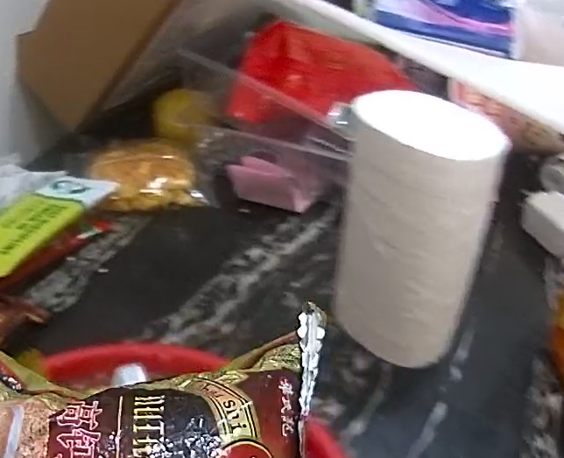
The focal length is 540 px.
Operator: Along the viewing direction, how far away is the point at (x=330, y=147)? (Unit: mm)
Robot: ~397 mm
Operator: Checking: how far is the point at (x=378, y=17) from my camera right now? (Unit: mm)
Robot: ~510 mm
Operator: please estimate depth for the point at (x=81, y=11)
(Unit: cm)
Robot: ~38.9 cm
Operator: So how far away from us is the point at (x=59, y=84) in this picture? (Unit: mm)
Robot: ~439 mm
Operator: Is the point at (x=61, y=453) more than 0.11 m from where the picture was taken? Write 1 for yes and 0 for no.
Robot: 0
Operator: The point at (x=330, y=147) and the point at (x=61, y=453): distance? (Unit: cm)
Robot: ~34.2 cm
